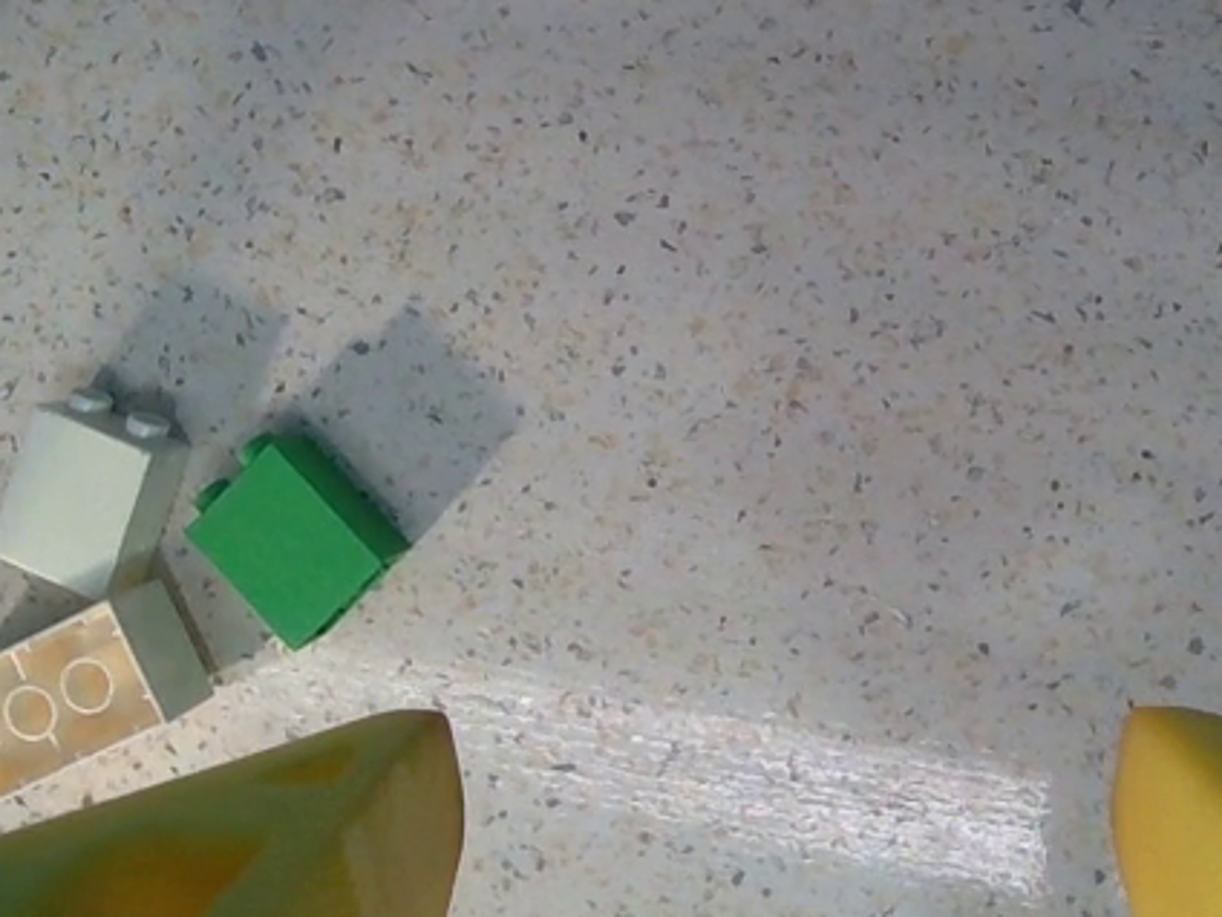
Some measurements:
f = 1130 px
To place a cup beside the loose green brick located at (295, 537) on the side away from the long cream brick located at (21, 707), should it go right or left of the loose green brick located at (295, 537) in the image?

right

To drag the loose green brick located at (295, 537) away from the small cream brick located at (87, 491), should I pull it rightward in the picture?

yes

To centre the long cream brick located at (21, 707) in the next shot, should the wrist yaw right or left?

left

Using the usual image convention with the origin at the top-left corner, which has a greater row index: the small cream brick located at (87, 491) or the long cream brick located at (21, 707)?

the long cream brick

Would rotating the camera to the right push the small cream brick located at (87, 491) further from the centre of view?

yes

